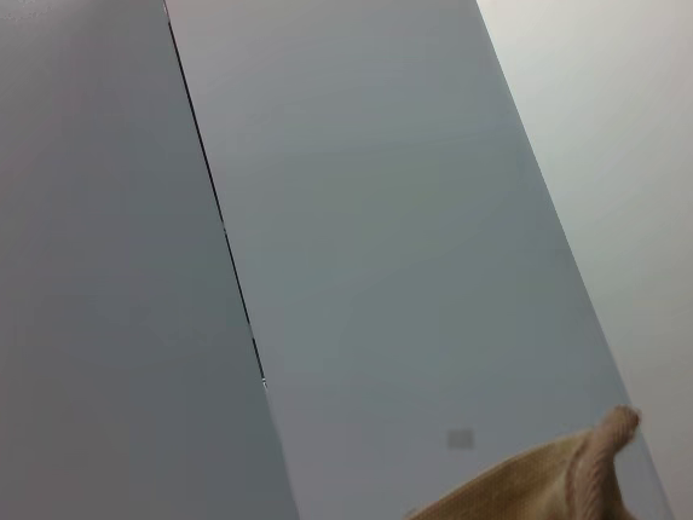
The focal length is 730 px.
Prompt: i need the depth for point [451, 39]
Give it in centimetres. Tell me briefly.
Response: About 95.6 cm from the camera.

Prompt: What is the distance between the camera and point [420, 200] in centimetres? Tell me briefly.
Response: It's 89.6 cm away.

Prompt: How much farther from the viewer is point [637, 286] than point [508, 248] in centimetres? Tell me briefly.
Response: About 93.0 cm.

Prompt: Which is closer to where the photo was taken from, point [512, 42] or point [380, 369]? Tell me briefly.
Response: Pretty sure it's point [380, 369].

